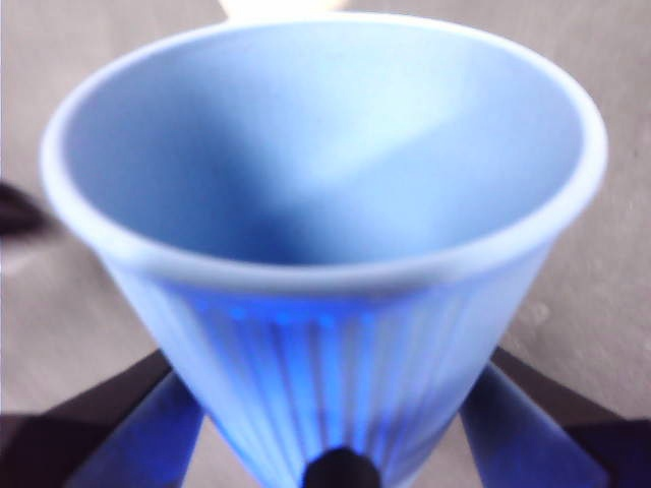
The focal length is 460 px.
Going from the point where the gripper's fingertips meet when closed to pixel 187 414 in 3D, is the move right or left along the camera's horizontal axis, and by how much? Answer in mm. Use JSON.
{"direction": "left", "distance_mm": 31}

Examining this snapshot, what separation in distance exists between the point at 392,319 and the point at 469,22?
21.47 inches

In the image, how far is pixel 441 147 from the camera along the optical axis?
10.6 centimetres

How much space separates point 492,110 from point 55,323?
0.342 meters

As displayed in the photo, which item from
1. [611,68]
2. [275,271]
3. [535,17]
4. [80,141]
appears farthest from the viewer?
[535,17]

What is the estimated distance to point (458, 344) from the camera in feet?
0.211

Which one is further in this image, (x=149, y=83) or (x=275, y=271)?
(x=149, y=83)

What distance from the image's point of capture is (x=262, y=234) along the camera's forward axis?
127 millimetres

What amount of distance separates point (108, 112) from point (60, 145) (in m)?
0.018

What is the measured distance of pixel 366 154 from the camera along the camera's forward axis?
11.7cm

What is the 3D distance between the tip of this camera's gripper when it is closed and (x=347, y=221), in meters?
0.033

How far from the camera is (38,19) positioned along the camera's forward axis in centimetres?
51.5

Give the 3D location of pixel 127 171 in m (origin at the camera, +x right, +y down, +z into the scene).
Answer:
(-0.039, -0.013, 0.086)

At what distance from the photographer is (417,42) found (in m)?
0.098

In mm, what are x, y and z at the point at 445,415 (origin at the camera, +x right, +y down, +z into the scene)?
(20, 31, 82)

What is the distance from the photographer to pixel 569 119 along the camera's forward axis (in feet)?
0.238

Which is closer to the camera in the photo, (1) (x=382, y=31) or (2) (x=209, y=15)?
(1) (x=382, y=31)

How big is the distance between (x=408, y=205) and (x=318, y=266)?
3.6cm

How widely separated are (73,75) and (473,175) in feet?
1.629

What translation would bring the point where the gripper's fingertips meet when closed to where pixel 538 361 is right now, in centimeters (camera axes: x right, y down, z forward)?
(14.0, 5.5, 18.1)

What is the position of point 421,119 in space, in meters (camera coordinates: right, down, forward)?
(0.020, -0.029, 0.106)

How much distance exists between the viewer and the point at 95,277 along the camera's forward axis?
35.0 centimetres

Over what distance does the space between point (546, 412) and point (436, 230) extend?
50 millimetres

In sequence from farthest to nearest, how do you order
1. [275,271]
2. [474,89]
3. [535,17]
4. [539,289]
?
1. [535,17]
2. [539,289]
3. [474,89]
4. [275,271]

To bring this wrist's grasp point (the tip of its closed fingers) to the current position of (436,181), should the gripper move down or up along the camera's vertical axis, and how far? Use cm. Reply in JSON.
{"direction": "up", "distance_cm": 4.1}

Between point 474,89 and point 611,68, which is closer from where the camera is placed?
point 474,89

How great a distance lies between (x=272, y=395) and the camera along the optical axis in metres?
0.069
